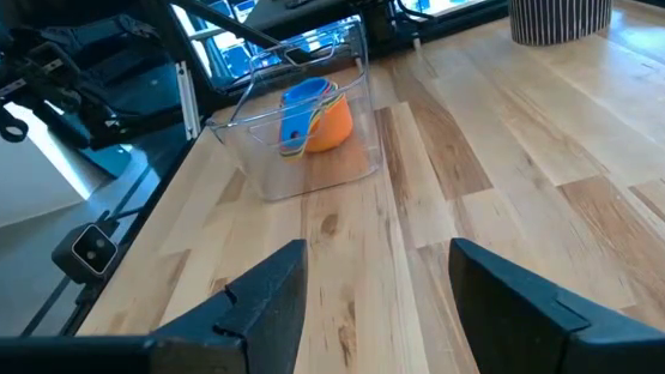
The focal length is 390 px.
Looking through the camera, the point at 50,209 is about 2.972 m away.
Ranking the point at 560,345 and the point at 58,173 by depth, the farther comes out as the point at 58,173.
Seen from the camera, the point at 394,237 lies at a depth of 0.331 m.
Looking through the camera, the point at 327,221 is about 0.379 m away.
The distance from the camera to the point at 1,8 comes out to 0.663 m.
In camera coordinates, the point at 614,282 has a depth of 0.235 m.
